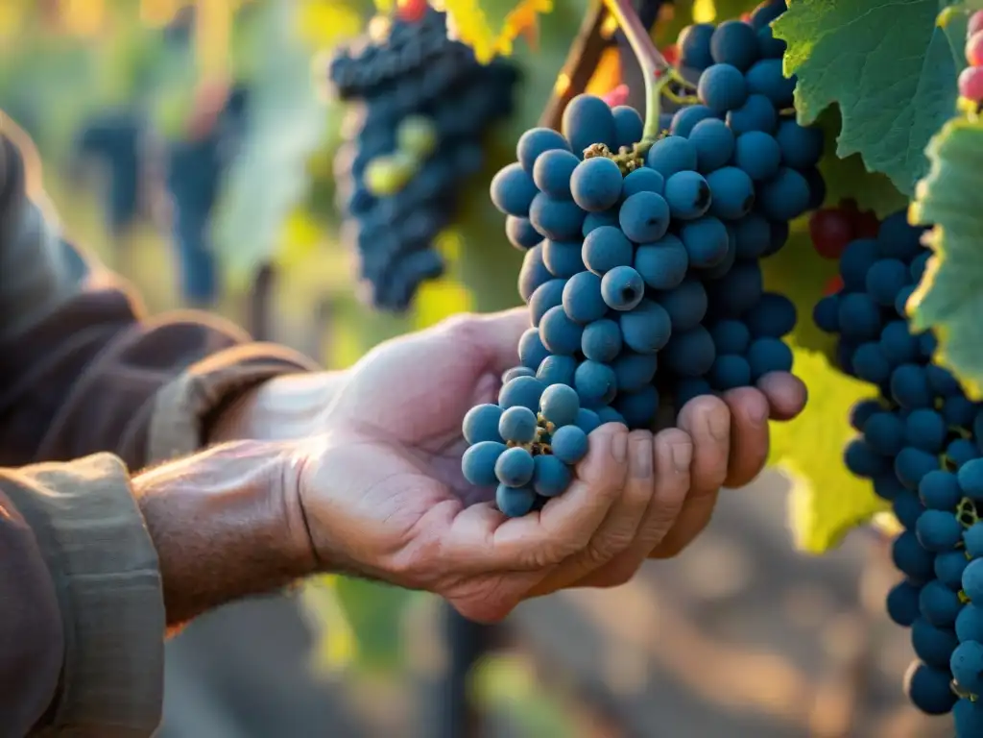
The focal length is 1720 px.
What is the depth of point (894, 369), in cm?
56.1
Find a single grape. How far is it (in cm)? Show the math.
Pixel: (587, 123)
Opposite edges: (569, 103), (612, 150)
Size in the image = sqrt((612 - 569)^2 + (150 - 103)^2) = 64 px
True size: about 2.0 cm
Depth = focal length * true size / size in the image = 1720 * 2.0 / 64 = 53.8 cm
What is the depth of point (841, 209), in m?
0.589
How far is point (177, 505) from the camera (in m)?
0.631
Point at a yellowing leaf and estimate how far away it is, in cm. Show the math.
Pixel: (823, 458)
Opposite edges: (819, 353), (827, 549)
Size in the image = sqrt((827 - 819)^2 + (549 - 353)^2) = 196 px
True size: about 7.5 cm
Depth = focal length * true size / size in the image = 1720 * 7.5 / 196 = 65.8 cm
